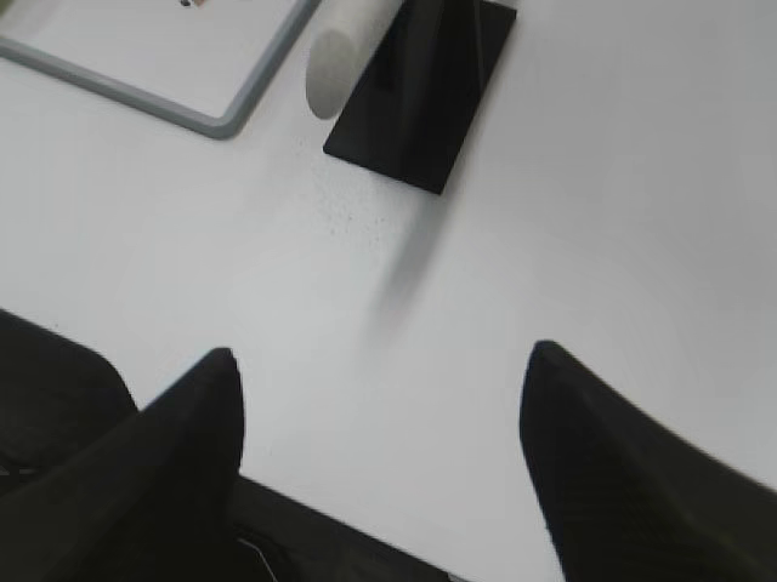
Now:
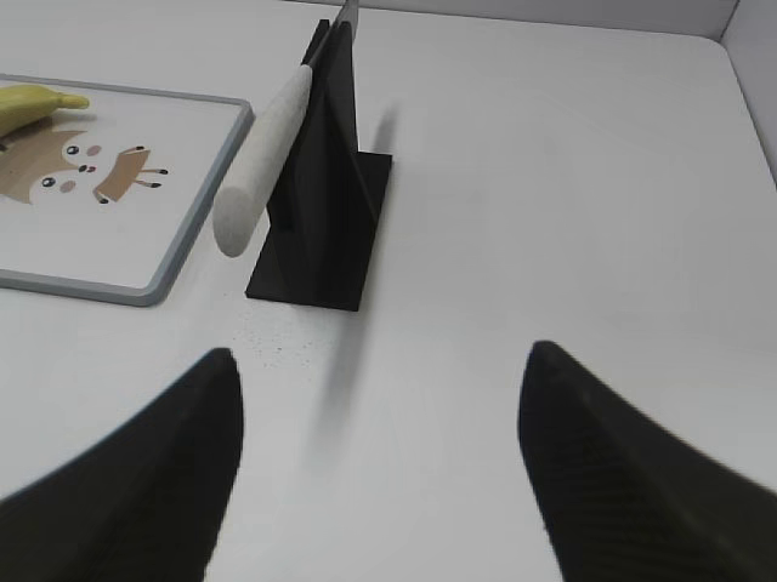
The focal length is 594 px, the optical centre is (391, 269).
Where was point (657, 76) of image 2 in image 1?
out of view
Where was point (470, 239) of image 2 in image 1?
[587, 136]
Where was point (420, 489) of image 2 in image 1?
[469, 400]
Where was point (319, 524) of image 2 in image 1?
[360, 409]
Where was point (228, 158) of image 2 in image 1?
out of view
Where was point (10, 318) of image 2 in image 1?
[77, 120]
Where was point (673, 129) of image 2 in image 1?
out of view
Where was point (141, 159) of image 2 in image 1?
out of view
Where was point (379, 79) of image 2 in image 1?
out of view
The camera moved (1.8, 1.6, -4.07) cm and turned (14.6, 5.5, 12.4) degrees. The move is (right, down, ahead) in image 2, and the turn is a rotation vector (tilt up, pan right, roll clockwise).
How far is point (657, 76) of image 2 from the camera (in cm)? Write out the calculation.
Match in image 1: out of view, so can't triangulate
Estimated depth: about 56.2 cm
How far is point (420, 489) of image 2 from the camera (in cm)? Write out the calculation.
Match in image 1: (469, 400)
Lens distortion: small
Without the rotation = (469, 400) rotated by (-14.6, -5.5, -12.4) degrees = (462, 552)
Parallax in y = 552 - 489 = 63 px
Pixels from centre = 552 - 269 = 283 px
Depth = (focal length * move down - pixels from centre * move ahead) / parallax = (594 * 1.6 - 283 * (-4.07)) / 63 = (950.4 - (-1151.81)) / 63 = 2102.21 / 63 = 33.4 cm
